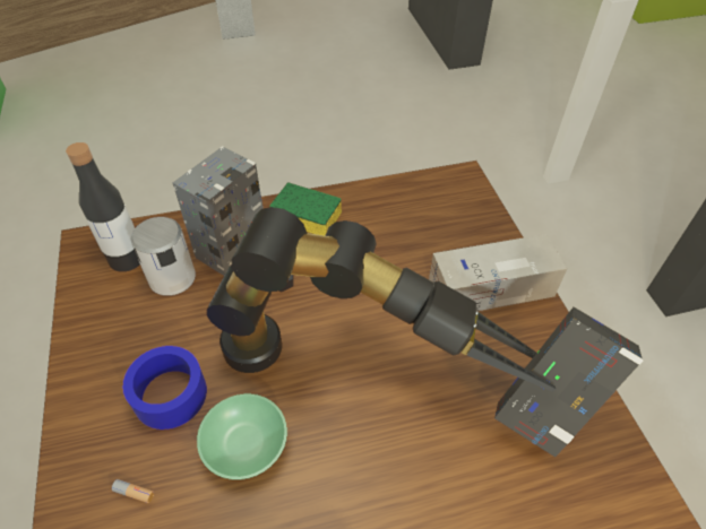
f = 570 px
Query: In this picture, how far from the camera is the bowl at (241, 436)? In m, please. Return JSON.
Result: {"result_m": 0.760}
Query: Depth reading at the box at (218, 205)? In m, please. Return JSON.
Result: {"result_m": 0.838}
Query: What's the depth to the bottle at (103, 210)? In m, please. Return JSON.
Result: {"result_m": 0.843}
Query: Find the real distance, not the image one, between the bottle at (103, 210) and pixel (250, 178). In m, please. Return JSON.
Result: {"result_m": 0.220}
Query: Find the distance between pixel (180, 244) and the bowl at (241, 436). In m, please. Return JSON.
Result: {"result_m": 0.298}
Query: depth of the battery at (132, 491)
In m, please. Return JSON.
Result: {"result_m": 0.704}
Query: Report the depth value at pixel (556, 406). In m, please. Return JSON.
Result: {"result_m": 0.698}
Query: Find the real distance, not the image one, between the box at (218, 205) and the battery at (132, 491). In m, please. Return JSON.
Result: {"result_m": 0.397}
